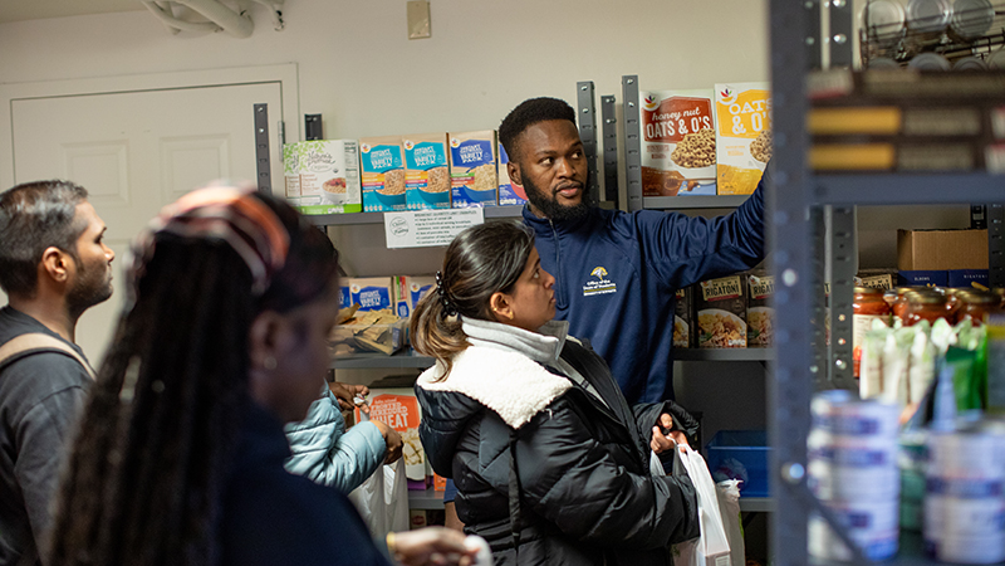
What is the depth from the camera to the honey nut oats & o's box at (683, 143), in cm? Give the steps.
Opposite edges: (679, 89), (679, 195)
Actual size parallel to the image plane ~ 37.1 cm
Size in the image = 195 - 89 = 106 px
Focal length ~ 730 px
Distance from the camera = focal length * actual size / size in the image = 730 * 37.1 / 106 = 255.5 cm
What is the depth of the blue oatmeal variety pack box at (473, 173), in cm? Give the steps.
Opposite edges: (471, 131), (475, 207)
Actual size parallel to the image plane ~ 28.1 cm
Size in the image = sqrt((475 - 471)**2 + (207 - 131)**2) = 76 px
Distance from the camera = focal length * actual size / size in the image = 730 * 28.1 / 76 = 269.9 cm
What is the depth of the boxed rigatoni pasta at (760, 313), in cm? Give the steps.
Opposite edges: (760, 270), (759, 346)
Actual size parallel to the image plane ~ 27.4 cm
Size in the image = sqrt((760 - 759)**2 + (346 - 270)**2) = 76 px
Distance from the camera = focal length * actual size / size in the image = 730 * 27.4 / 76 = 263.2 cm
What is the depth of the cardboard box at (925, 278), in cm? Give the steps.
Opposite edges: (897, 278), (948, 278)
Actual size parallel to the image plane ~ 16.9 cm
Size in the image = 948 - 897 = 51 px
Distance from the camera = focal length * actual size / size in the image = 730 * 16.9 / 51 = 241.9 cm
